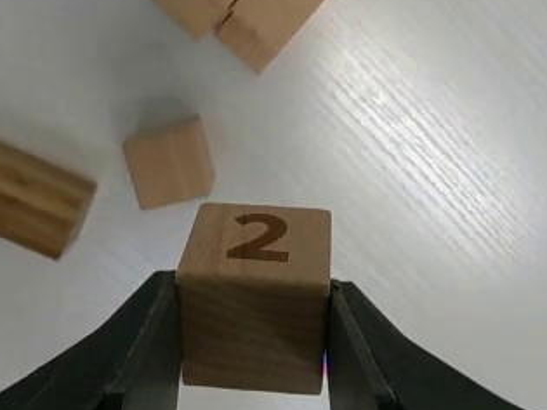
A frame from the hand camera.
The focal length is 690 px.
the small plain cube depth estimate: 27.5 cm
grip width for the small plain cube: 3.4 cm
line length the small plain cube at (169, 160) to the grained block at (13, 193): 6.6 cm
